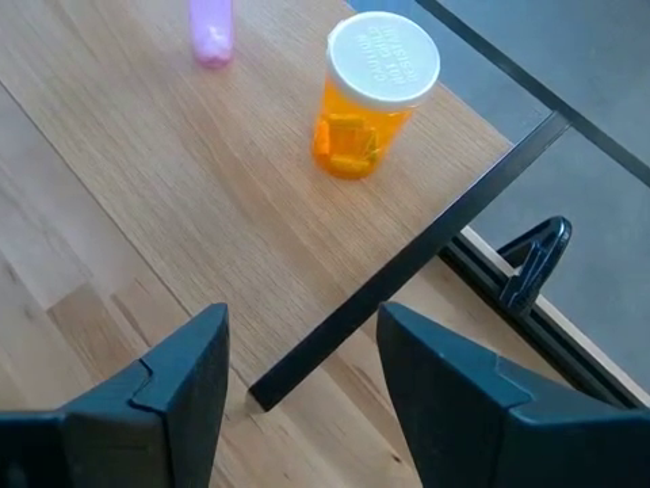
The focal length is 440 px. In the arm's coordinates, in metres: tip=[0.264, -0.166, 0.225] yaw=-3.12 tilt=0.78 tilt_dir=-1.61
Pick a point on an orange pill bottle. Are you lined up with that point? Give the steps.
Orange pill bottle: at (382, 52)
Spot straight below the gripper: (290, 356)
Gap right in the picture ≈ 0.035 m
Gap up in the picture ≈ 0.113 m
Picture right, in the arm's axes = (cos(yaw), sin(yaw)) = (cos(-3.12), sin(-3.12)) = (-1.000, -0.022)
Picture up, in the arm's axes = (-sin(yaw), cos(yaw)) = (0.022, -1.000)
Move = gap right × picture right + gap up × picture up = 0.035 × (-1.000, -0.022) + 0.113 × (0.022, -1.000) = (-0.033, -0.114) m
Goal = tip + move = (0.264, -0.166) + (-0.033, -0.114) = (0.231, -0.280) m
Distance to move = √((-0.033)² + (-0.114)²) = 0.119 m
Lined up (within 0.02 m)? 0.119 ≥ 0.02, so no
